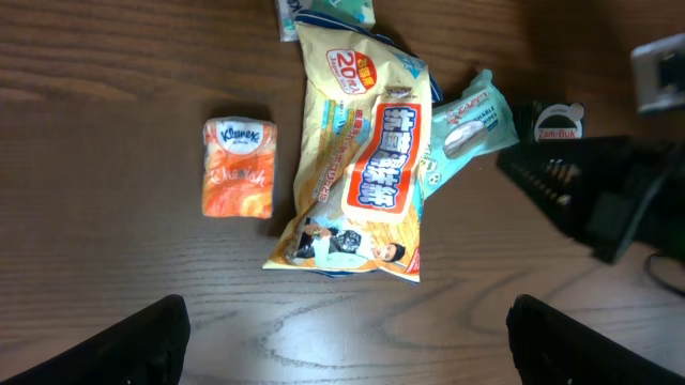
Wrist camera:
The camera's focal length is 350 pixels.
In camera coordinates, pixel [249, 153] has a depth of 26.2 cm.
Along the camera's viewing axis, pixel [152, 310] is 8.3 cm out.
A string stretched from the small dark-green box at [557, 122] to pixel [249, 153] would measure 28.4 cm.
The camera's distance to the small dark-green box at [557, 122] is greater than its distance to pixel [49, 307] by 6.0 cm.
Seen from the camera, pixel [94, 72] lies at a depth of 25.6 cm.
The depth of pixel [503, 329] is 37.6 cm.
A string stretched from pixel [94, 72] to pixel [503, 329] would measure 44.8 cm.
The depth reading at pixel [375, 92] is 24.9 cm.
